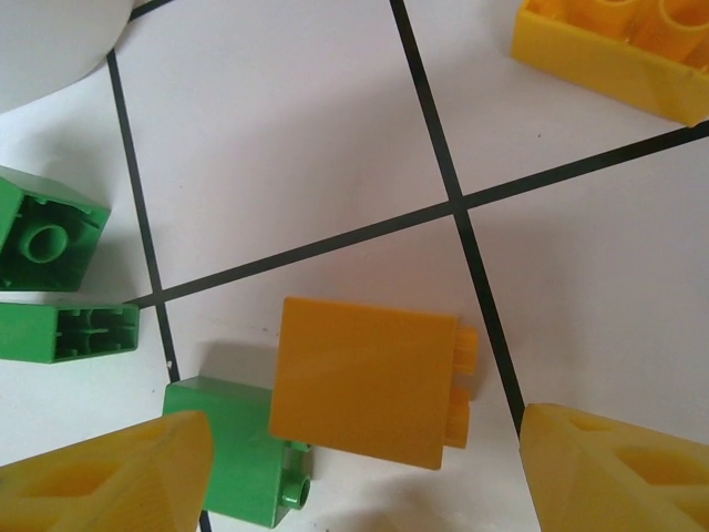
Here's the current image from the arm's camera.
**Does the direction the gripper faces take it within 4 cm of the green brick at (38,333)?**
no

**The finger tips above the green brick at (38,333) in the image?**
no

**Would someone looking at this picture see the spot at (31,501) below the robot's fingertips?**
yes

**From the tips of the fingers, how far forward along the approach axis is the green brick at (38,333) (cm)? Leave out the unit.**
2.8

